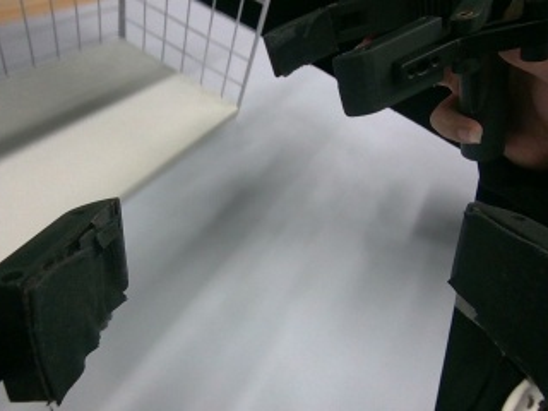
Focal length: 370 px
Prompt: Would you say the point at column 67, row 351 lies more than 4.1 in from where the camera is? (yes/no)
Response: No

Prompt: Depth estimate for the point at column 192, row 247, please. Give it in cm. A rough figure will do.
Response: About 26 cm

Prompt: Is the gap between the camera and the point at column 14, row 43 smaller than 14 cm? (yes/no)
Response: No

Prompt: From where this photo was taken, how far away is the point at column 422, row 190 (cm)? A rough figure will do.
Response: About 39 cm

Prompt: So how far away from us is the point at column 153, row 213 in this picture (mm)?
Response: About 267 mm

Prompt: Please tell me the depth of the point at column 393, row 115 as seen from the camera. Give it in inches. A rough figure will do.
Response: About 19 in

